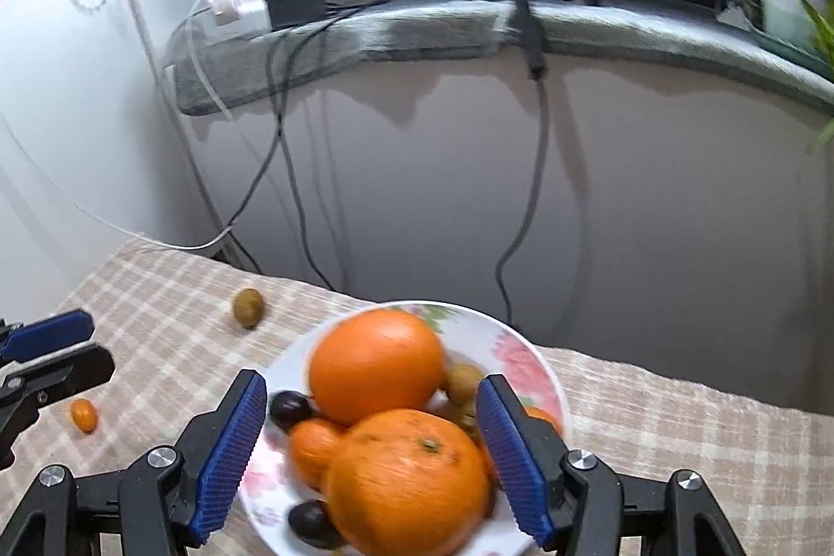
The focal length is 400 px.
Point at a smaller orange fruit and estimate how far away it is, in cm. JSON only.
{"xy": [316, 436], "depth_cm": 18.9}
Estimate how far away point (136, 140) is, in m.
0.47
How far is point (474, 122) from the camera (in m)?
0.32
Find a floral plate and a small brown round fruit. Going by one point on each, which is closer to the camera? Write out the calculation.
Floral plate: at (269, 489), depth: about 18.5 cm
Small brown round fruit: at (463, 378), depth: about 21.2 cm
Depths: 18.5 < 21.2
Closer: floral plate
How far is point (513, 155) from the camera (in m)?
0.32
